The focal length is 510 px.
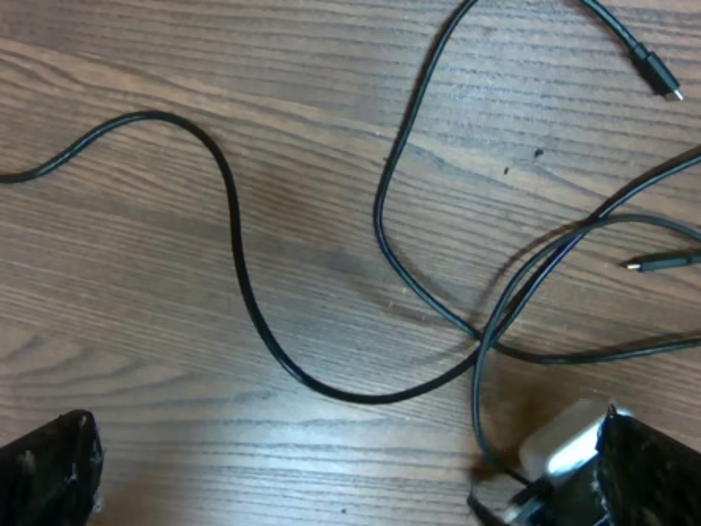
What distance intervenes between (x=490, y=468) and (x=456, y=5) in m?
0.265

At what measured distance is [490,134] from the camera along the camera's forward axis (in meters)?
0.268

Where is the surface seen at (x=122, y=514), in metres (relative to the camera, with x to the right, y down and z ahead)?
(-0.148, 0.163, 0.332)

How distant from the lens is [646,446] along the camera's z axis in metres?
0.080

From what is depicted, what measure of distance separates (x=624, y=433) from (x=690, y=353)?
0.256 metres

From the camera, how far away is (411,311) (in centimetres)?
29.3

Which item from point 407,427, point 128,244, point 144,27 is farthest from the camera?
point 407,427

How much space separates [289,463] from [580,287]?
0.204 meters

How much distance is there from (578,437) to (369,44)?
8.09 inches

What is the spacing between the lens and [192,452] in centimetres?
32.0

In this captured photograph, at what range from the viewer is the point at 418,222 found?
281mm

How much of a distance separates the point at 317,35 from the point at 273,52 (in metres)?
0.024

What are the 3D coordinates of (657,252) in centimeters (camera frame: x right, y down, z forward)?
(17.0, -0.6, 28.0)

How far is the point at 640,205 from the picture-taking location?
274 mm

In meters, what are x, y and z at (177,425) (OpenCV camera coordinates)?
(-0.106, 0.100, 0.315)

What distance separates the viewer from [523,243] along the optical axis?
28.1 cm

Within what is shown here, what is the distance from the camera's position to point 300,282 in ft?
0.955

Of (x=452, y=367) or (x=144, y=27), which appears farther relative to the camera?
(x=452, y=367)

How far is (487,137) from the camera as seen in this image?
269 mm

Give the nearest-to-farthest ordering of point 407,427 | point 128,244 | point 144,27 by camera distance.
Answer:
point 144,27
point 128,244
point 407,427

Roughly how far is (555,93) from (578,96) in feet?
0.041

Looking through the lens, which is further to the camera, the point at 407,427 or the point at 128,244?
the point at 407,427

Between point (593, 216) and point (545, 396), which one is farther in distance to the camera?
point (545, 396)
